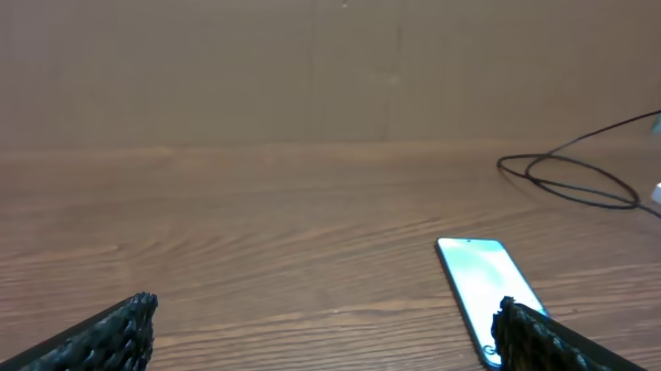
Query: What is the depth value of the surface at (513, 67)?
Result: about 67.2 cm
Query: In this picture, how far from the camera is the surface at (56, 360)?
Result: about 6.4 cm
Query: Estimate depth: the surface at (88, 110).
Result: about 53.1 cm
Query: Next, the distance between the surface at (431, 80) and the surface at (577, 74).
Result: about 32.2 cm
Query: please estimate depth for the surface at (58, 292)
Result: about 30.3 cm
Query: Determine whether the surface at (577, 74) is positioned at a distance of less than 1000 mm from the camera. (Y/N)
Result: Y
